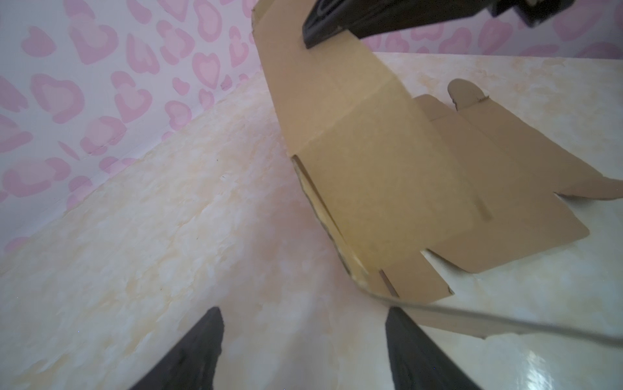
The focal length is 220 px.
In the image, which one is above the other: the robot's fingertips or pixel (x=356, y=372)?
The robot's fingertips.
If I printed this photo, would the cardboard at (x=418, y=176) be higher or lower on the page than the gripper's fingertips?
Higher.
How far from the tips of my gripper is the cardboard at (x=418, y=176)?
About 0.071 meters.
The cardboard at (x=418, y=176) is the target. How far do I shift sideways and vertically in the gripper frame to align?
Right 0.040 meters, up 0.059 meters.
